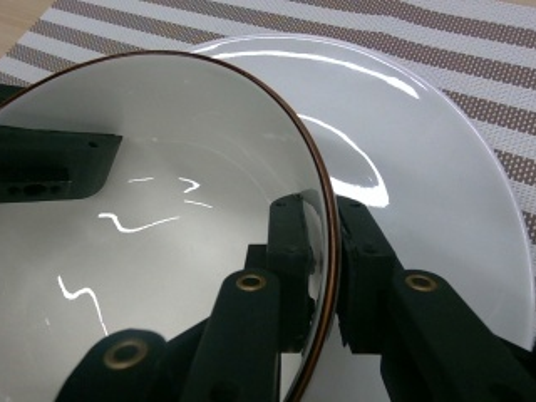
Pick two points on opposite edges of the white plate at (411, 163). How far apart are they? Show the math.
Physical size ~ 14.0 cm
Edges: (281, 36), (533, 290)
Size in the image = sqrt((533 - 281)**2 + (290 - 36)**2) = 358 px
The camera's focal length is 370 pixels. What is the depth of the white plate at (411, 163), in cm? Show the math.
Distance from the camera = focal length * physical size / size in the image = 370 * 14.0 / 358 = 14.5 cm
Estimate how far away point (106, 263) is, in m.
0.14
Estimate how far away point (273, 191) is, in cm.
12.1
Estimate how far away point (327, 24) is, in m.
0.19
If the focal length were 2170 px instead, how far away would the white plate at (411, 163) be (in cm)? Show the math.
Distance from the camera = focal length * physical size / size in the image = 2170 * 14.0 / 358 = 84.9 cm
